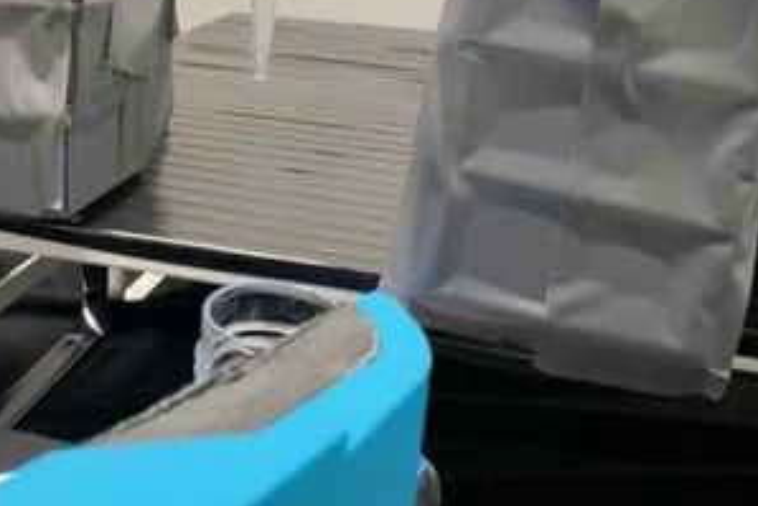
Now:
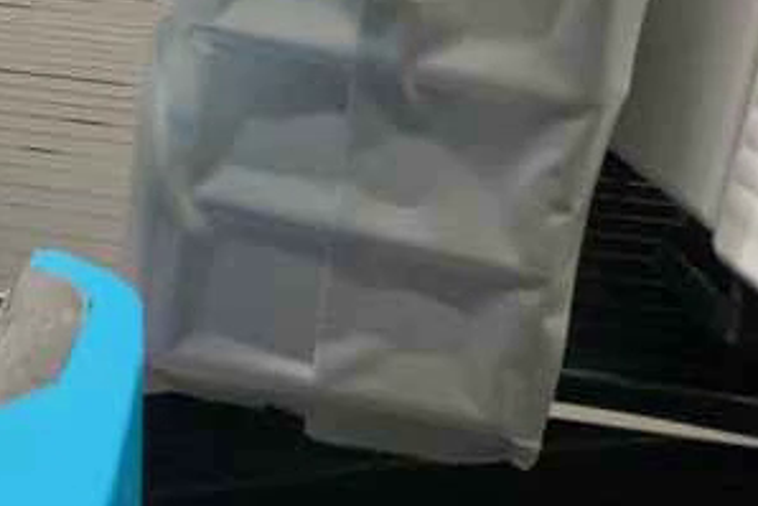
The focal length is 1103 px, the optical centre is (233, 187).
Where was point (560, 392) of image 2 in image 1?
[743, 342]
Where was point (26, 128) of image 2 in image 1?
[281, 155]
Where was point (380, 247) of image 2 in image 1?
[602, 210]
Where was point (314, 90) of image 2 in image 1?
[555, 88]
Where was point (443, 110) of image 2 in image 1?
[655, 103]
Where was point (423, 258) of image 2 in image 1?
[636, 218]
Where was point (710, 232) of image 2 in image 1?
out of view
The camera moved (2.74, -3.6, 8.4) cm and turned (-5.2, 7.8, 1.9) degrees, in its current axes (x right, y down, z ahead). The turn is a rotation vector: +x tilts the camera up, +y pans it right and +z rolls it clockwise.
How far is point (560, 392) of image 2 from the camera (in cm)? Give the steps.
Same point in image 1: (743, 342)
Lens distortion: small
Corrected for the turn = (743, 342) rotated by (5.2, -7.8, -1.9) degrees = (570, 222)
Disparity in y = 222 - 392 = -170 px
Pixels from centre = 222 - 187 = 35 px
Depth = (focal length * move down - pixels from centre * move ahead) / disparity = (1103 * (-3.6) - 35 * 8.4) / (-170) = (-3970.8 - 294) / (-170) = -4264.8 / (-170) = 25.1 cm
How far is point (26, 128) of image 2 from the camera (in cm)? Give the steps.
Same point in image 1: (281, 155)
Lens distortion: small
Corrected for the turn = (281, 155) rotated by (5.2, -7.8, -1.9) degrees = (127, 55)
Disparity in x = 127 - 26 = 101 px
Pixels from centre = 127 - 233 = -106 px
Depth = (focal length * move right - pixels from centre * move ahead) / disparity = (1103 * 2.74 - (-106) * 8.4) / 101 = (3022.22 - (-890.4)) / 101 = 3912.62 / 101 = 38.7 cm
